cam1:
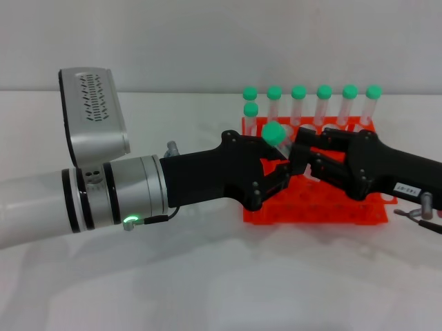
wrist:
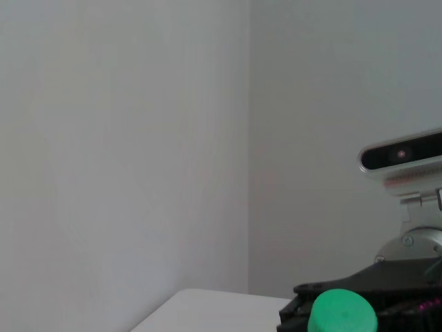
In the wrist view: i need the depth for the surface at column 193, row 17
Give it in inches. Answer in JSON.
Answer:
{"answer_in": 29.2}
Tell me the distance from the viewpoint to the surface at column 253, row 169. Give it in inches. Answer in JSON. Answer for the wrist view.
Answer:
{"answer_in": 38.5}
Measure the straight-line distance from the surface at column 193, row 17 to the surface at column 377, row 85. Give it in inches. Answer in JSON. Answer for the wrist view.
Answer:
{"answer_in": 15.5}
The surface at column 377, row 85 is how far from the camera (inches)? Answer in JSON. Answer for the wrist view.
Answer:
{"answer_in": 33.6}
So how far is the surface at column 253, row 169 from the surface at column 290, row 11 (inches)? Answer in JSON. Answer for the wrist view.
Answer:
{"answer_in": 13.9}
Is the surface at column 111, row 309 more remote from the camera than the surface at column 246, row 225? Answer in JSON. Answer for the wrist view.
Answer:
{"answer": false}
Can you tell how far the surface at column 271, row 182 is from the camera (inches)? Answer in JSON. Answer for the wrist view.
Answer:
{"answer_in": 37.9}
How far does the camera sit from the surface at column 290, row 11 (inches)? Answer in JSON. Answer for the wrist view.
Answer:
{"answer_in": 36.0}
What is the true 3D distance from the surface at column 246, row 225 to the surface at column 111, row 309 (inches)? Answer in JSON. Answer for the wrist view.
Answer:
{"answer_in": 19.1}
